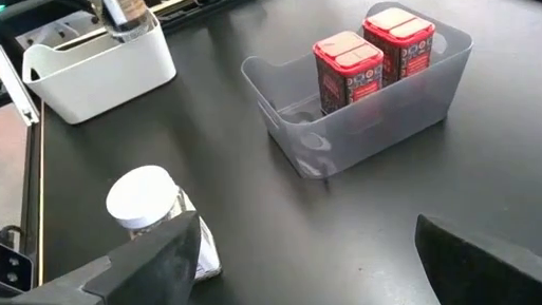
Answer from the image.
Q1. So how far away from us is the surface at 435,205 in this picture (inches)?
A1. 11.5

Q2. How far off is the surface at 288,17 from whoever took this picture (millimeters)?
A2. 620

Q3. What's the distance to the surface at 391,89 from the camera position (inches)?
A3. 11.3

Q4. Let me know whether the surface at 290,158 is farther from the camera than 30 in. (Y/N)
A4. N

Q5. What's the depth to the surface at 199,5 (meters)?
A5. 0.713

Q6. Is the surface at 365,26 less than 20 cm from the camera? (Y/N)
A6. N

